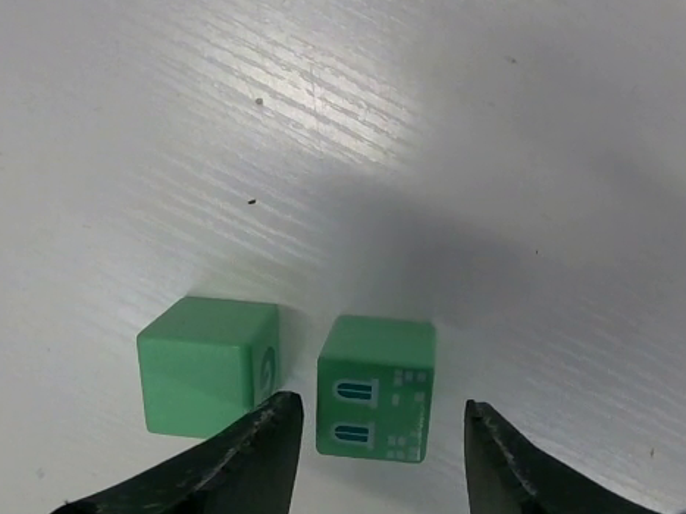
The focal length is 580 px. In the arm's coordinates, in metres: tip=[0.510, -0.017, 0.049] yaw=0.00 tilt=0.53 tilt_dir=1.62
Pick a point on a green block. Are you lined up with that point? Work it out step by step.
Green block: pixel (207, 354)
Going straight down, the gripper lands at: (378, 409)
Offset right in the picture: about -0.044 m
Offset up in the picture: about 0.014 m
Picture right, in the arm's axes = (cos(yaw), sin(yaw)) = (cos(0.00), sin(0.00)) = (1.000, 0.000)
Picture up, in the arm's axes = (-sin(yaw), cos(yaw)) = (0.000, 1.000)
Move = offset right * picture right + offset up * picture up = -0.044 * (1.000, 0.000) + 0.014 * (0.000, 1.000) = (-0.044, 0.014) m
Goal = tip + move = (0.510, -0.017) + (-0.044, 0.014) = (0.466, -0.003) m
Distance to move = sqrt((-0.044)^2 + 0.014^2) = 0.046 m
Lined up (within 0.02 m)? 0.046 >= 0.02, so no
